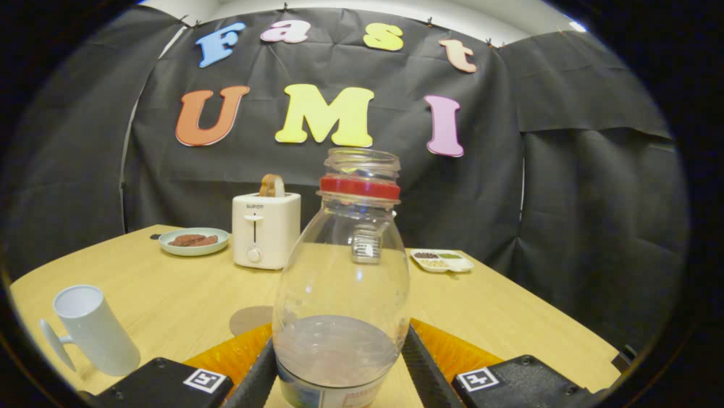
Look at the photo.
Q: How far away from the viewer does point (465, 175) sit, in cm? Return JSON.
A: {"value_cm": 86.6}
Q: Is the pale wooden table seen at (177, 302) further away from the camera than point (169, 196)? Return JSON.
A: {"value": false}
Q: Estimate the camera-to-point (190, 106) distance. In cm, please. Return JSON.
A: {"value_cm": 74.3}
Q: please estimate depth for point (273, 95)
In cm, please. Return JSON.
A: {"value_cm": 78.7}
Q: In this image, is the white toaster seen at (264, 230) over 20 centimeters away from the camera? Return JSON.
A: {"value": true}
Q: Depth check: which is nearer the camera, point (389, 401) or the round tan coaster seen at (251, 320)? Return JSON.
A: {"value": "point (389, 401)"}
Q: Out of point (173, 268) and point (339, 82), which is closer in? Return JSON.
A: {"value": "point (173, 268)"}
